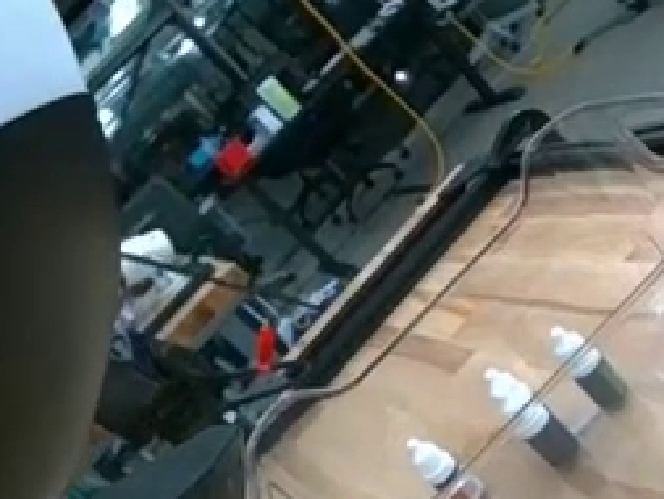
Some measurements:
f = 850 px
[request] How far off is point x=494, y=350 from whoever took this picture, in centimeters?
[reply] 56.8 centimeters
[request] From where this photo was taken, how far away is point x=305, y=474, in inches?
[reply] 26.1 inches
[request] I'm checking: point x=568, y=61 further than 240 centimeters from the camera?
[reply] yes
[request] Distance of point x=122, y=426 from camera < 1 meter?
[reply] yes
